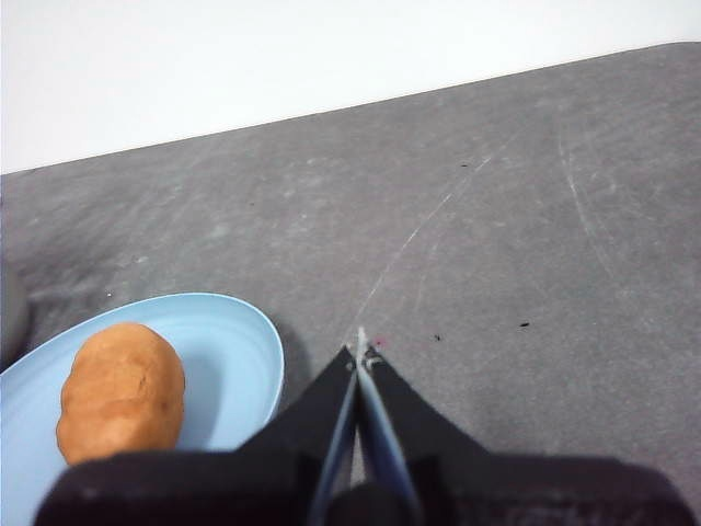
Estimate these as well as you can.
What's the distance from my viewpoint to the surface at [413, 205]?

17.9 inches

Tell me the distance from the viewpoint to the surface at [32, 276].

19.0 inches

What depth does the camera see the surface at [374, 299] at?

13.8 inches

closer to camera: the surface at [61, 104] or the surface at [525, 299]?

the surface at [525, 299]

